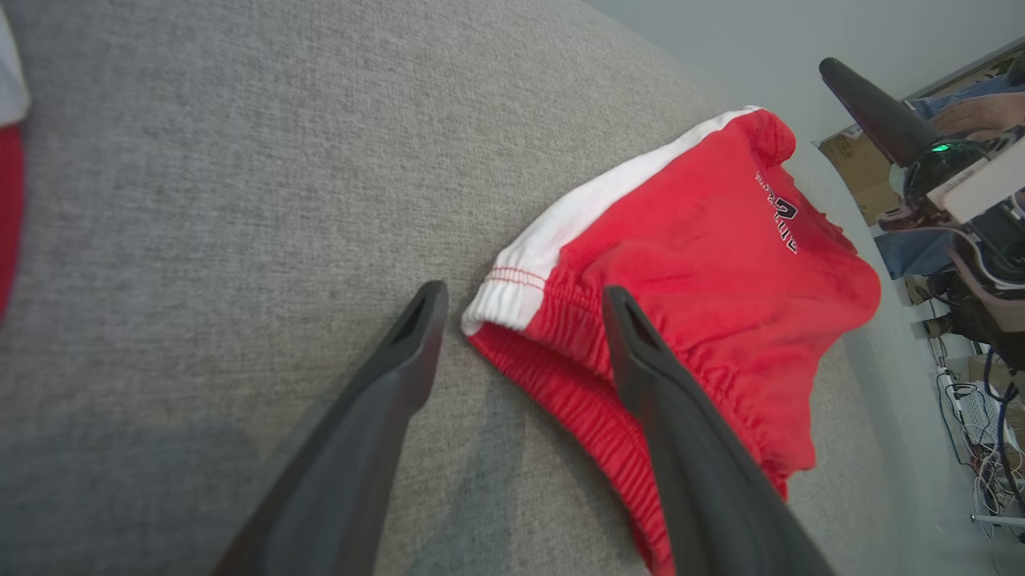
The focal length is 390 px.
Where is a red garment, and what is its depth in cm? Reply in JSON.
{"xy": [692, 226], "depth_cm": 17.8}
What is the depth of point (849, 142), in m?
0.956
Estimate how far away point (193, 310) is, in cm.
8.1
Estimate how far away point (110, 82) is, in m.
0.084
